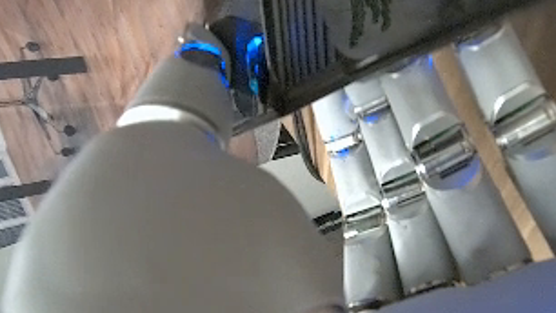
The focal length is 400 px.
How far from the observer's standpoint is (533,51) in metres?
0.149

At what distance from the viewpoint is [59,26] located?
43.1 cm

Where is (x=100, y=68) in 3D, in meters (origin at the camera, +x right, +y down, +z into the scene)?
(-0.188, -0.086, 0.475)

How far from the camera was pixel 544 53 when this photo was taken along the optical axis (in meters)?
0.145

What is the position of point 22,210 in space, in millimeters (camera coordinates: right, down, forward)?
(-283, 58, 494)

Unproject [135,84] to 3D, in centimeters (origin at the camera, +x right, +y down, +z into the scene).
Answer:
(-16.1, -7.4, 50.0)

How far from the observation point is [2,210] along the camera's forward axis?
48.6 centimetres

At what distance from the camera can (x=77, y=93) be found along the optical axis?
481mm

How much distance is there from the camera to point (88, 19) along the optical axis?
1.434 ft

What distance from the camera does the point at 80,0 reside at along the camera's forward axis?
0.424m

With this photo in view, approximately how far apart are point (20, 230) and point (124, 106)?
0.174m

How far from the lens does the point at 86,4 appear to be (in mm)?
428

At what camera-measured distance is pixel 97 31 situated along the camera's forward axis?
44.9 cm
